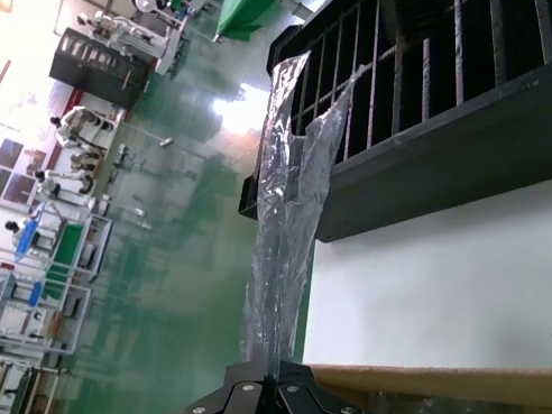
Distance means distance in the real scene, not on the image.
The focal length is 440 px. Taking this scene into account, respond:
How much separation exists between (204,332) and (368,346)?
238.1cm

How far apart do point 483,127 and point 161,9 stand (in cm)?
653.6

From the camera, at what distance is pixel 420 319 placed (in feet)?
1.718

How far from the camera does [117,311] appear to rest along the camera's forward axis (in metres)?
4.697

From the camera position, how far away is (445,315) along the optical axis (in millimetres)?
497

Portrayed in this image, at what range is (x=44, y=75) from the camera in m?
6.978

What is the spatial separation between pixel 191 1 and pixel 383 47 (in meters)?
5.454

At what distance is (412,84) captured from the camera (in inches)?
20.47

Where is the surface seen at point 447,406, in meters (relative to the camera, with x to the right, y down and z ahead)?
(0.160, 0.187, 0.424)

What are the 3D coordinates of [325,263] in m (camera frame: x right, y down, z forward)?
(0.077, 0.088, 0.703)

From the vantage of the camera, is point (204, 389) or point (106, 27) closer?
point (204, 389)

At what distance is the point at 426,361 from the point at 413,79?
0.322 metres

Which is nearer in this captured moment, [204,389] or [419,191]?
[419,191]

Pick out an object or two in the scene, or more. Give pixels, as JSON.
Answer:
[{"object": "bag", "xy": [285, 212]}]

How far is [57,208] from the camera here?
20.037 feet

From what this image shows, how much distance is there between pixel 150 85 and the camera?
7174 millimetres

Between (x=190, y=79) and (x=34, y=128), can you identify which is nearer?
(x=190, y=79)

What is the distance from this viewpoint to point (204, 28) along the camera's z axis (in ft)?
18.514
